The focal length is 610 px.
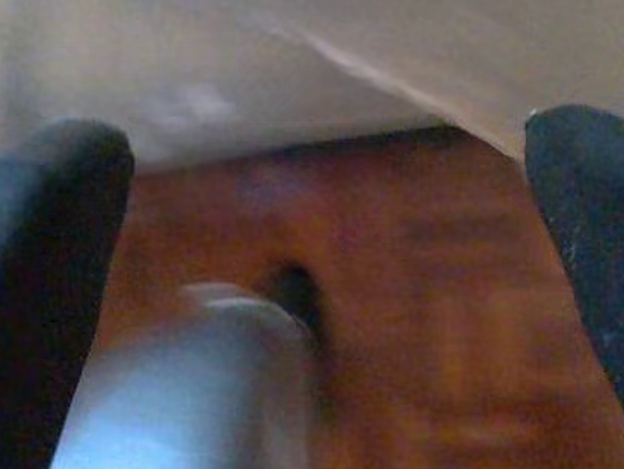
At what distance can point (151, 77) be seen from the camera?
0.297 metres

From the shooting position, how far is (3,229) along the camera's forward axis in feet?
0.213

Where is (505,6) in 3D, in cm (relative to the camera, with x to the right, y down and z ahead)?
(7.6, -8.9, 22.7)

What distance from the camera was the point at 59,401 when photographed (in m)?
0.078

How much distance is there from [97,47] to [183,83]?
47 mm

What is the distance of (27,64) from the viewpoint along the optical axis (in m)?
0.275

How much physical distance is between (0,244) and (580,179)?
0.072 metres

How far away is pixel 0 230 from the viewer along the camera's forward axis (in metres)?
0.065

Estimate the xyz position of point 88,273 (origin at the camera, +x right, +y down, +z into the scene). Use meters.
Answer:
(-0.030, 0.005, 0.083)

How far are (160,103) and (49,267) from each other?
10.41 inches

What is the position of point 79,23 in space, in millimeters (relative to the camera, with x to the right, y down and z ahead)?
(-103, -93, 265)

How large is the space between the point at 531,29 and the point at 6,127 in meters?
0.260

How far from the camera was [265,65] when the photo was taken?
0.298 m

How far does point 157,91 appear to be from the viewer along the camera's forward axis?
30.9 cm

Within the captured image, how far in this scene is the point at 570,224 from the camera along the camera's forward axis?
0.086 meters

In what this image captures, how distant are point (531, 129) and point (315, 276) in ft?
1.961

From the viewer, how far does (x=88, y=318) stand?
0.282 feet
